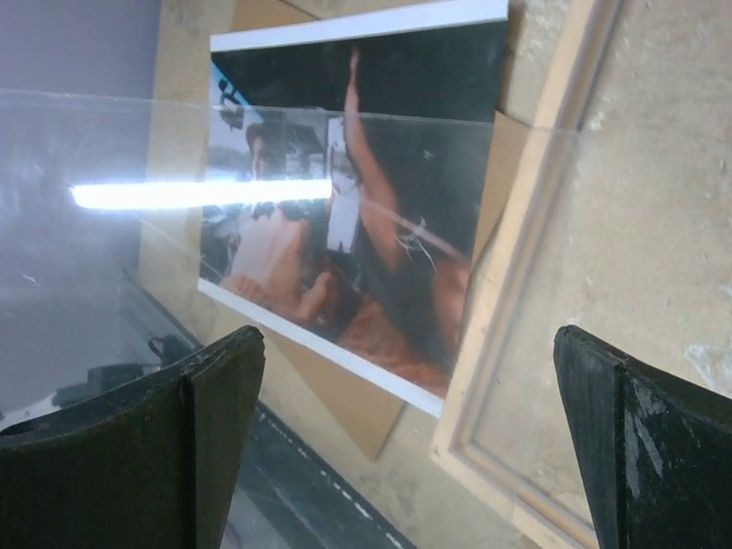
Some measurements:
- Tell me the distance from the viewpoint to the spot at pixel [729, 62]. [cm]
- Approximately 23.1 centimetres
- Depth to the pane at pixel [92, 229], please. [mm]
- Approximately 774 millimetres
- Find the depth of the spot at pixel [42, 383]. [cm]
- Approximately 80.3 centimetres
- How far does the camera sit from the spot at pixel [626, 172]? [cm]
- Approximately 27.0 centimetres
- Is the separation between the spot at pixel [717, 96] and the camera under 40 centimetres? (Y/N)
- Y
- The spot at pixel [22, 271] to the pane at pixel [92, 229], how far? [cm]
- Approximately 10.5 centimetres
